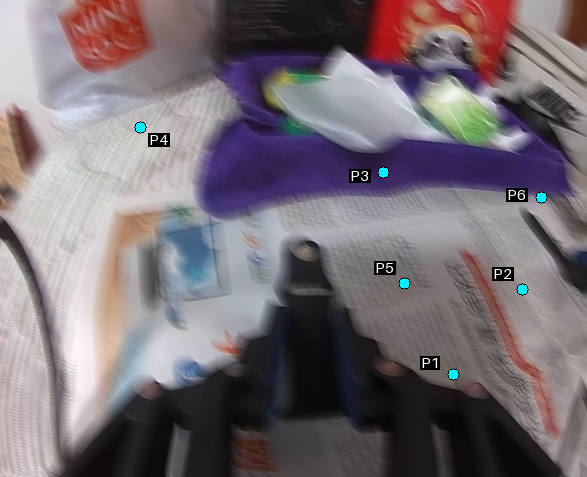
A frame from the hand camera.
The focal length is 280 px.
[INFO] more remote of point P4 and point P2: Point P4
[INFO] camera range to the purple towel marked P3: 173 millimetres
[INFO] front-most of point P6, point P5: Point P5
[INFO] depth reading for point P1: 107 millimetres
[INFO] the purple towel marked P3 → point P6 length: 197 millimetres
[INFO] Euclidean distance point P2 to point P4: 359 millimetres
